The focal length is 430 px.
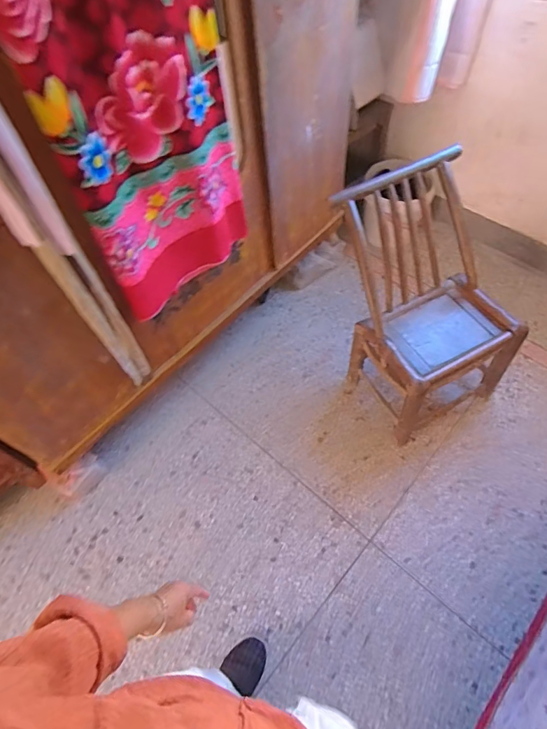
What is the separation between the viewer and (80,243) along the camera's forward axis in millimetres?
890

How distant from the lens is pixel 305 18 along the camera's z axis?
1.001 metres

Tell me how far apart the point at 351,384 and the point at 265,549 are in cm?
60.2

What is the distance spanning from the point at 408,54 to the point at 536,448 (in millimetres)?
1276

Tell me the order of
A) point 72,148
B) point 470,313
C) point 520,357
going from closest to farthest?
point 72,148, point 470,313, point 520,357

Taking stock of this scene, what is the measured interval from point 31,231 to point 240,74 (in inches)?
22.49

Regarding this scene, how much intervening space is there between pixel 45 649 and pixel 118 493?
3.381 ft

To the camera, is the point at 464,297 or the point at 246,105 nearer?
the point at 246,105

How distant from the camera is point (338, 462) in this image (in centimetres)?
137.4

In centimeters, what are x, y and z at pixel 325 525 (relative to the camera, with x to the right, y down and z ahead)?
(15.3, 47.3, 127.4)

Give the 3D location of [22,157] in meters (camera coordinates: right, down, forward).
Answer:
(-0.404, -0.333, 0.697)

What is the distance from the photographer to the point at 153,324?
3.966ft

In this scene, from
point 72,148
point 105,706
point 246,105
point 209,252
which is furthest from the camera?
point 209,252

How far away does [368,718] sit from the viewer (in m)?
1.042

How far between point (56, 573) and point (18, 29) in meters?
1.277

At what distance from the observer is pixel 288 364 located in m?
1.580

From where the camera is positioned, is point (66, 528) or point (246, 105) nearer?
point (246, 105)

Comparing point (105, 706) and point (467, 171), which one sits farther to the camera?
point (467, 171)

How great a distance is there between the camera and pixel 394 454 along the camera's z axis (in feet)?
4.503

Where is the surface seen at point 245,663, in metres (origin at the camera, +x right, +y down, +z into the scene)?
(-0.069, 0.746, 1.082)

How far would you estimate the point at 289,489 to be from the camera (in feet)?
4.394

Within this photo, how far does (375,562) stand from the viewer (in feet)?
3.979

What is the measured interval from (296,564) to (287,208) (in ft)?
3.461
